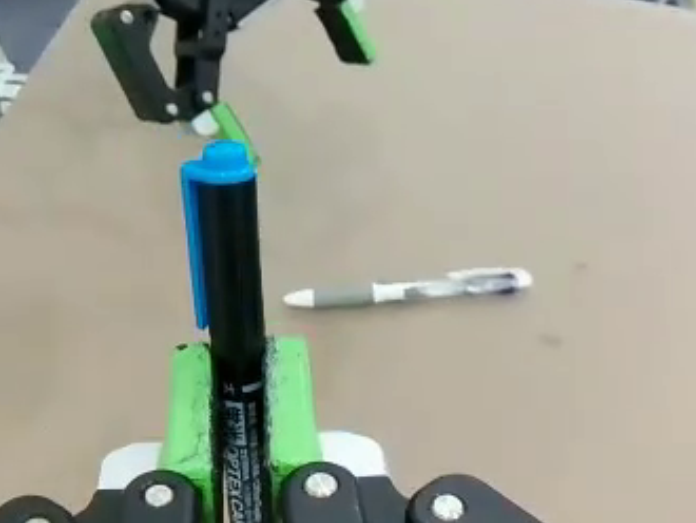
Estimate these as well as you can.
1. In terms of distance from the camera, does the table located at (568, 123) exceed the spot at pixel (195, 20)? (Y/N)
Y
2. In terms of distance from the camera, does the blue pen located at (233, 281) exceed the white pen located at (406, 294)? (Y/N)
N
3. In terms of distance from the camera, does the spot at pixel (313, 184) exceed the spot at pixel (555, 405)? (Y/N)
Y
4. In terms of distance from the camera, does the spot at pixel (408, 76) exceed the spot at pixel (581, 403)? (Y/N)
Y
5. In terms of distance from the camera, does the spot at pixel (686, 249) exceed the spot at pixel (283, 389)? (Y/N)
Y
